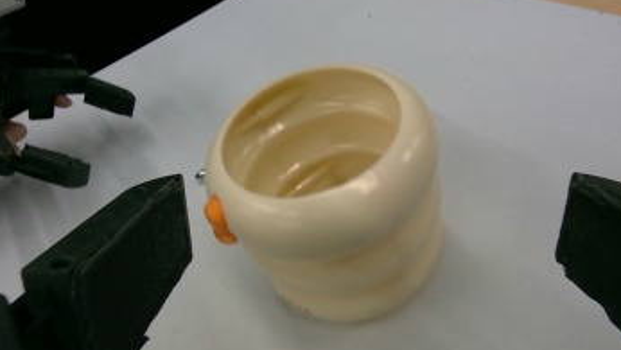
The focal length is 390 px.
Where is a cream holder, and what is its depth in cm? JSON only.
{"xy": [347, 223], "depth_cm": 13.4}
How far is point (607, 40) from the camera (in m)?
0.303
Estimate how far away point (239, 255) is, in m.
0.247
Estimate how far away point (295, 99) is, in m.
0.202
